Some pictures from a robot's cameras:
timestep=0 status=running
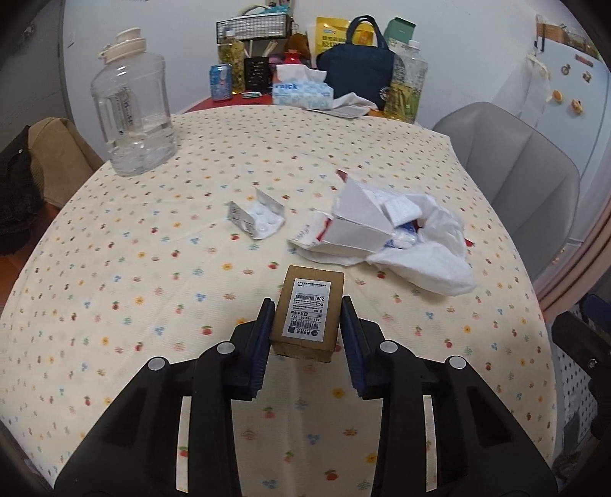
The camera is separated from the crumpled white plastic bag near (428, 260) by 147 mm.
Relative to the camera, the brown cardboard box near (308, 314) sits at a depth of 111 mm.
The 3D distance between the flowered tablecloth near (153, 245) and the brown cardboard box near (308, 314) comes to 168 mm.
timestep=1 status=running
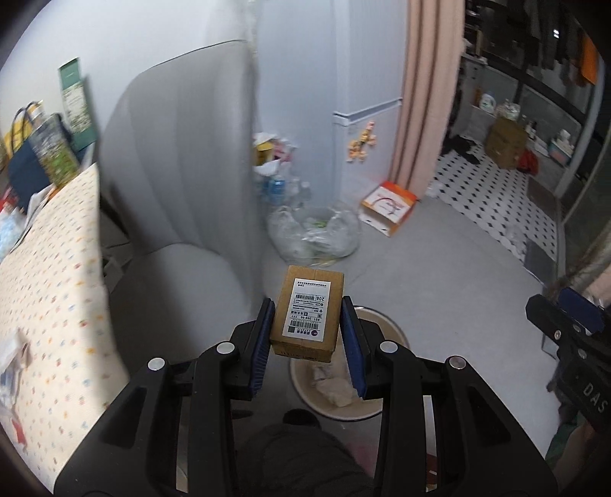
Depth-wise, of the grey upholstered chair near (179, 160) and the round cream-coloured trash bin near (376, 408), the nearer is the round cream-coloured trash bin.
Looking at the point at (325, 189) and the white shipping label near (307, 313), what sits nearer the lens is the white shipping label near (307, 313).
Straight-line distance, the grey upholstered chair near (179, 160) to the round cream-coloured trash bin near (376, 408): 639 mm.
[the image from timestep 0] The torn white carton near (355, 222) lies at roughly 142 mm from the camera.
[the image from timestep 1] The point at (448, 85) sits 683 mm from the camera.
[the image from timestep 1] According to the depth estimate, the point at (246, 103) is 265 mm from the camera.
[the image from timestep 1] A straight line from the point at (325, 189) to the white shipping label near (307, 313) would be 961 mm long.
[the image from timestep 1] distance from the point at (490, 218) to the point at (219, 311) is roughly 1592 mm
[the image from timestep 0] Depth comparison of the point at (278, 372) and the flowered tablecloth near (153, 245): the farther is the flowered tablecloth near (153, 245).
